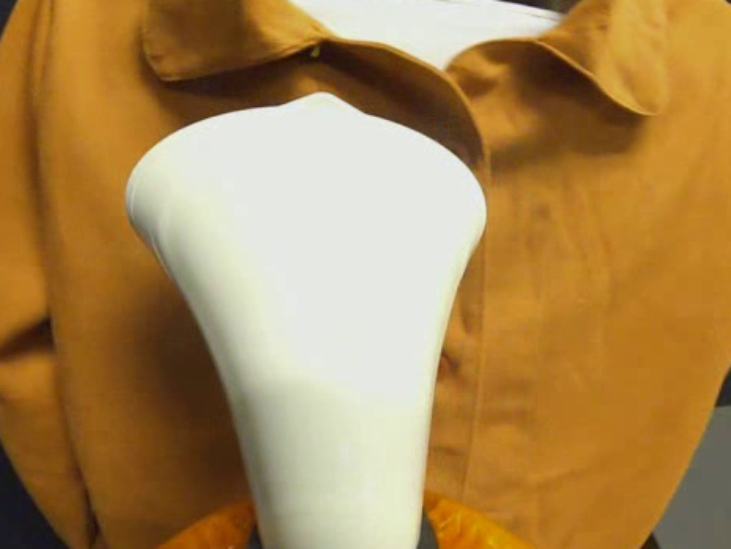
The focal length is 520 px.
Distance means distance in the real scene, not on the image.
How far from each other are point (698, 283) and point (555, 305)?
0.276 ft

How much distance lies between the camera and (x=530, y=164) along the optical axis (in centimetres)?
20.3

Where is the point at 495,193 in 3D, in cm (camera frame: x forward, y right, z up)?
(20.4, 5.3, 3.8)

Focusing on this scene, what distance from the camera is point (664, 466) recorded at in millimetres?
235

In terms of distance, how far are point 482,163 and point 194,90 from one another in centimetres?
12.1

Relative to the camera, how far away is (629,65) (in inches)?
7.28

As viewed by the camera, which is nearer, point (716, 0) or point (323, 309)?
point (323, 309)

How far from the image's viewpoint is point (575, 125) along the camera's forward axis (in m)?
0.200

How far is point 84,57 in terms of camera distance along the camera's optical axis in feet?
0.597

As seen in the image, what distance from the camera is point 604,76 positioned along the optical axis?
0.181 meters

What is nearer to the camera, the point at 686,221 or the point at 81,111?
the point at 81,111

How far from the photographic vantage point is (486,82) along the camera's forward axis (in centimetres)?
19.2

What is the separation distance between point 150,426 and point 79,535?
6.02 inches

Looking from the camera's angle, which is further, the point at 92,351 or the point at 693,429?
the point at 693,429

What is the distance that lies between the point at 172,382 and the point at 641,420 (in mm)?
230

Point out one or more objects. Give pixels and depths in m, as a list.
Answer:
- white steamer (312,317): 0.099 m
- brown shirt (619,286): 0.217 m

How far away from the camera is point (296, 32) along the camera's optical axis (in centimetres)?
16.8

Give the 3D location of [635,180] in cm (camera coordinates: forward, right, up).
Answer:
(20.9, 12.3, 4.9)
